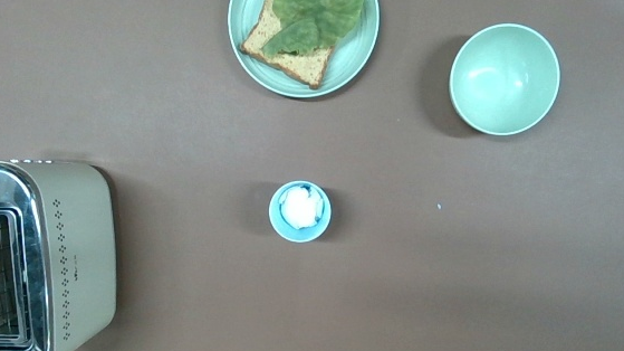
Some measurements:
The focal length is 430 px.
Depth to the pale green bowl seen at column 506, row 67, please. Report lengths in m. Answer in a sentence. The camera sees the pale green bowl seen at column 506, row 67 at a depth of 0.570 m.
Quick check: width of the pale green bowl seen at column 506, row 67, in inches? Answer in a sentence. In reality, the pale green bowl seen at column 506, row 67 is 5.2 in wide.
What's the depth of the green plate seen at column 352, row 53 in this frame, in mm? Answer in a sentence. The green plate seen at column 352, row 53 appears at a camera distance of 584 mm.
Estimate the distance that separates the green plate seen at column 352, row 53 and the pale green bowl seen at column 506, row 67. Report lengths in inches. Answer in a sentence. Between the green plate seen at column 352, row 53 and the pale green bowl seen at column 506, row 67, the distance is 8.1 in.
